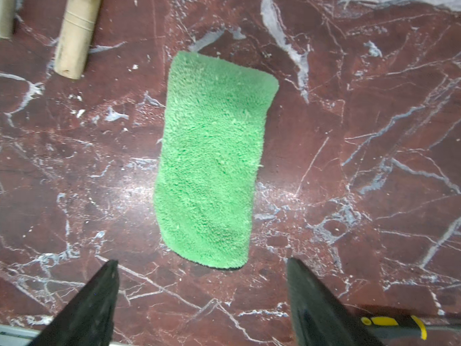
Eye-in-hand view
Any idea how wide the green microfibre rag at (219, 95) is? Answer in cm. 7.5
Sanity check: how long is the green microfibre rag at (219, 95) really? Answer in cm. 15.9
